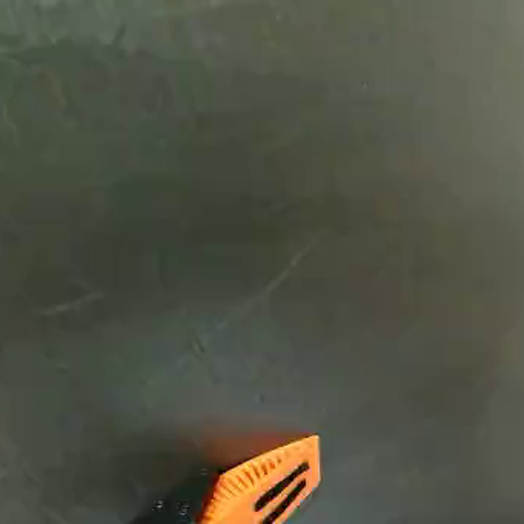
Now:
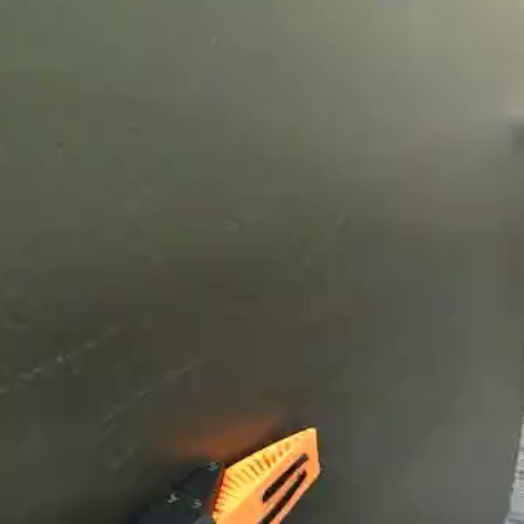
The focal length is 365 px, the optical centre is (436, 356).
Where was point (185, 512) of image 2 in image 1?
on the gripper
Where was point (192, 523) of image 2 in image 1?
on the gripper
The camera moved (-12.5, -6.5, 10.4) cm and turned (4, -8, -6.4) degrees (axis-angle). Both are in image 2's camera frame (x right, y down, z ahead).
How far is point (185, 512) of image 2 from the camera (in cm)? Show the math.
Match in image 1: it moves with the camera, so can't triangulate
Estimated depth ~ 12.0 cm
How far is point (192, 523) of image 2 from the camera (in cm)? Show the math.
Match in image 1: it moves with the camera, so can't triangulate
Estimated depth ~ 11.4 cm
